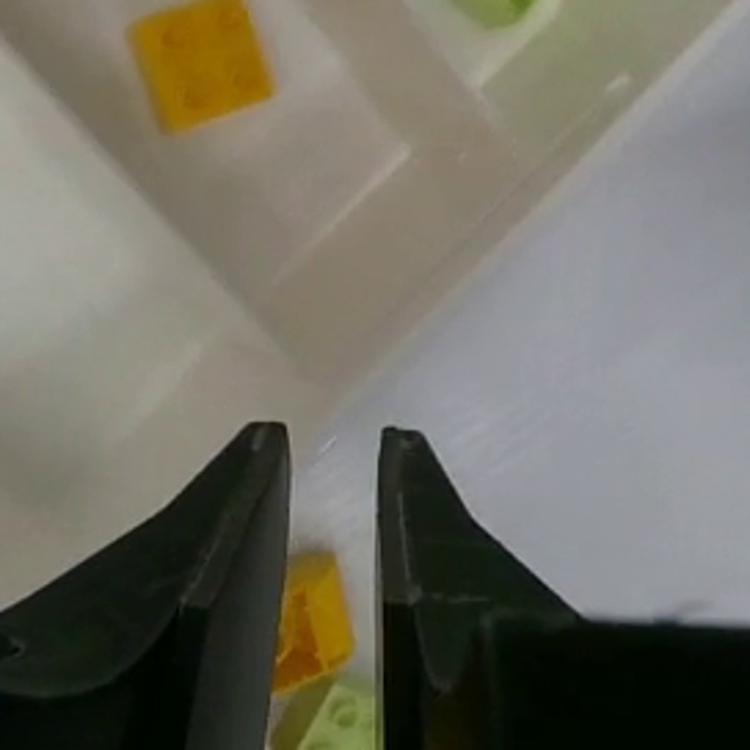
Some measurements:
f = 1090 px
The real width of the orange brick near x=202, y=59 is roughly 3.3cm.
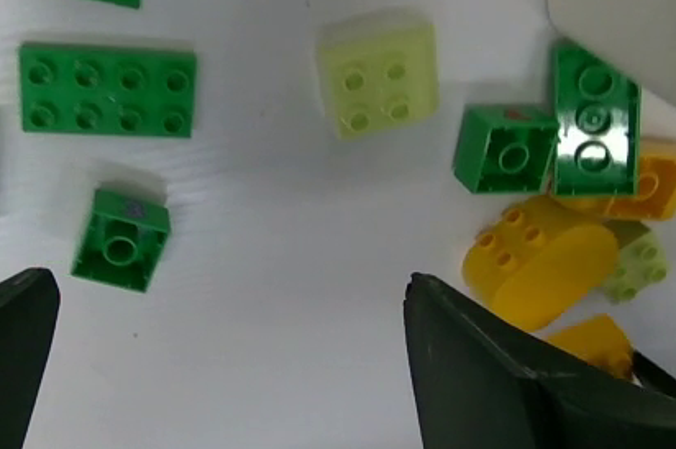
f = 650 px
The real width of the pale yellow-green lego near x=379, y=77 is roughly 4.6cm.
